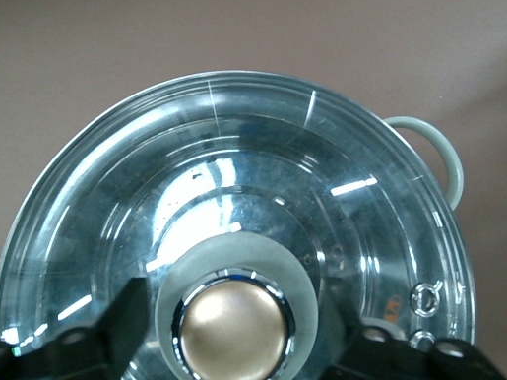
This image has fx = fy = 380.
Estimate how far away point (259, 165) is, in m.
0.195
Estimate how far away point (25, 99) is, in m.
0.345
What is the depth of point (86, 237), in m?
0.188
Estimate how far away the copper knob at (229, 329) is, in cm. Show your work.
Physical size: about 3.9 cm
Edges: (179, 329), (286, 329)
Size in pixels = 286 - 179 = 107 px
Distance from the camera = focal length * physical size / size in pixels = 380 * 3.9 / 107 = 13.9 cm
